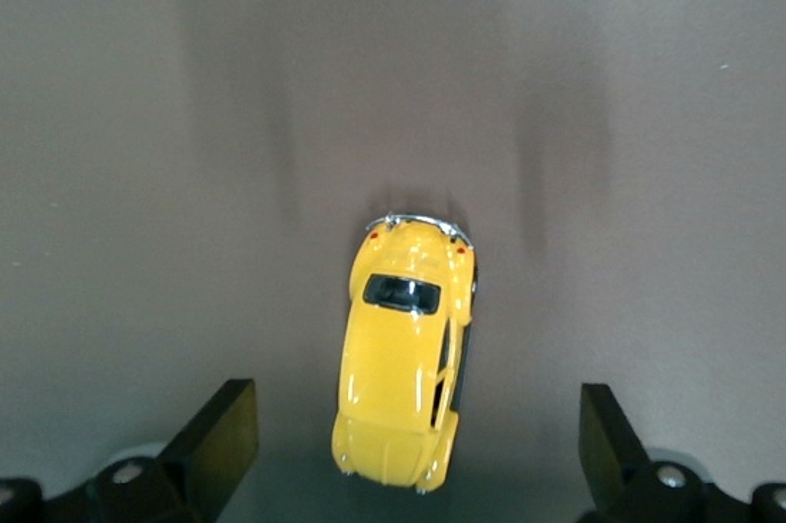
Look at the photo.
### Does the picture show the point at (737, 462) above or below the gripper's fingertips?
below

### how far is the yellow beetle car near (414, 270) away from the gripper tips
4.0cm

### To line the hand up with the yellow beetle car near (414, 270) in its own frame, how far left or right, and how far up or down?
left 0.4cm / up 3.2cm

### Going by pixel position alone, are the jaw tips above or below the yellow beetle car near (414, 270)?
below

